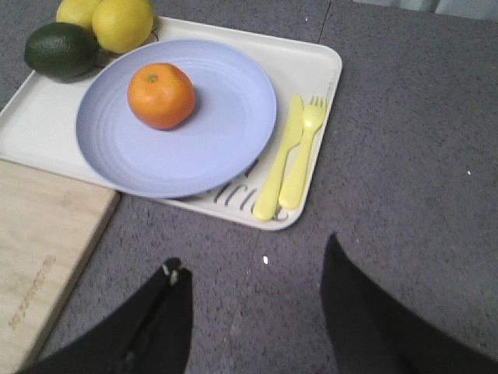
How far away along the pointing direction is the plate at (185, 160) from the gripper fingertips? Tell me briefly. Still 30.8 centimeters.
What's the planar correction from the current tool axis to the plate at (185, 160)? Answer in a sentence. To center the plate at (185, 160) on the tool axis, the gripper moves 7.3 centimeters left and 6.0 centimeters down.
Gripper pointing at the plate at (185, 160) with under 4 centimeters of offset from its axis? nope
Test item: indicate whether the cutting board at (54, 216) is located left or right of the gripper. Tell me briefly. My answer: left.
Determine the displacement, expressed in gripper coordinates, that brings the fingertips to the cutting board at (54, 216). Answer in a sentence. It's 19.8 centimeters left, 10.1 centimeters down and 25.1 centimeters forward in the gripper's frame.
